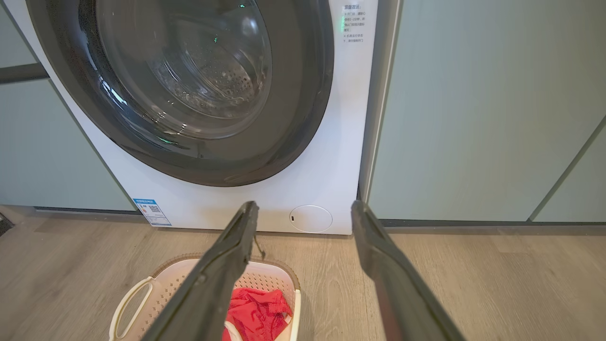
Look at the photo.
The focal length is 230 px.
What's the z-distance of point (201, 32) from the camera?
roughly 38.2 cm

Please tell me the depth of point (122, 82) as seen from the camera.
roughly 43.4 cm

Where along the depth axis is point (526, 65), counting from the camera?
roughly 36.6 cm

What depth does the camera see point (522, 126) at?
roughly 42.9 cm

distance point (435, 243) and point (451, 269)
roughly 7.9 cm

